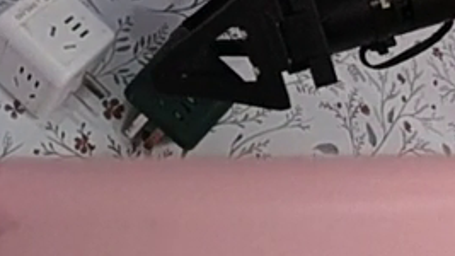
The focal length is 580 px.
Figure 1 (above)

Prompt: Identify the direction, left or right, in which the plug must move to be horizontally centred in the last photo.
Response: right

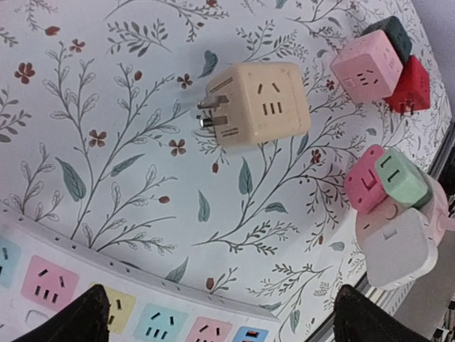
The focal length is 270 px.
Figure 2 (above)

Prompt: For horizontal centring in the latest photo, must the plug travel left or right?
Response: left

